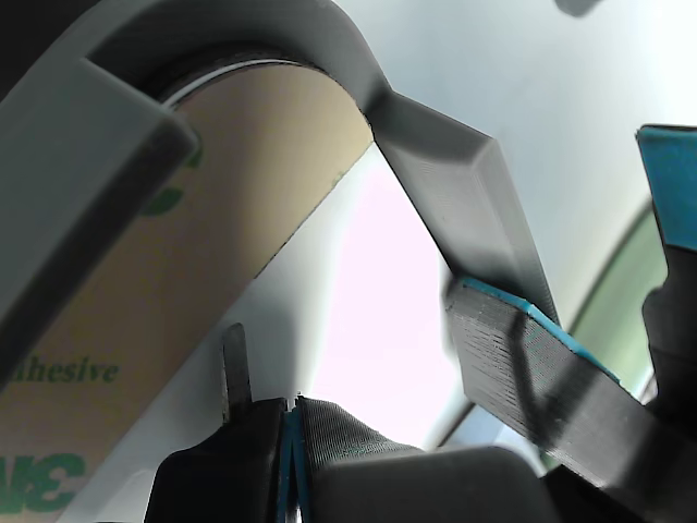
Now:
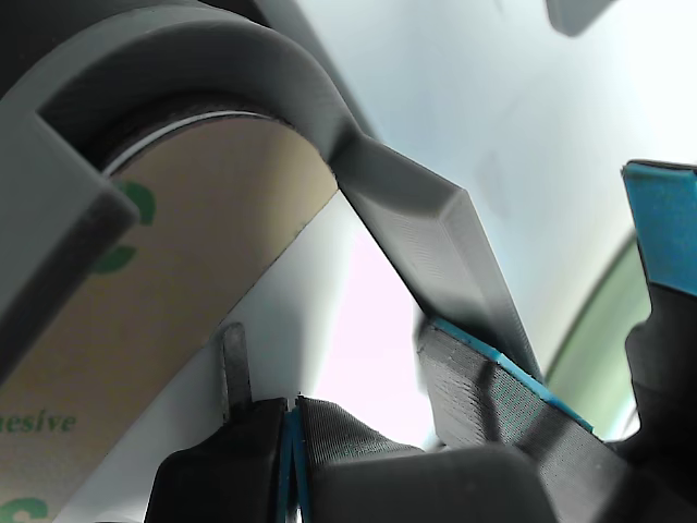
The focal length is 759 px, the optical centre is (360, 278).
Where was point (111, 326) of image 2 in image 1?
[155, 270]
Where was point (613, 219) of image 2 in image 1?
[624, 197]
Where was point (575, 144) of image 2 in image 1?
[582, 124]
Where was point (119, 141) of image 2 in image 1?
[167, 85]
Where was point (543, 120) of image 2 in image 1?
[552, 100]
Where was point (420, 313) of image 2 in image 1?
[448, 272]
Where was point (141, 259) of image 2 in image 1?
[186, 203]
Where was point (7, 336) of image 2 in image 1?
[63, 263]
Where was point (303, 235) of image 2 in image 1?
[339, 186]
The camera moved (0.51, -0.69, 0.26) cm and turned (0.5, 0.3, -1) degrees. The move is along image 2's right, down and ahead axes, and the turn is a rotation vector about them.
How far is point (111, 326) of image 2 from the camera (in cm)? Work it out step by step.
Same point in image 1: (155, 270)
Lens distortion: too large to triangulate
Depth ~ 9.3 cm
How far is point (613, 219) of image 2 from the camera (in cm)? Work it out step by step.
Same point in image 1: (624, 197)
Lens distortion: too large to triangulate
Depth ~ 49.6 cm
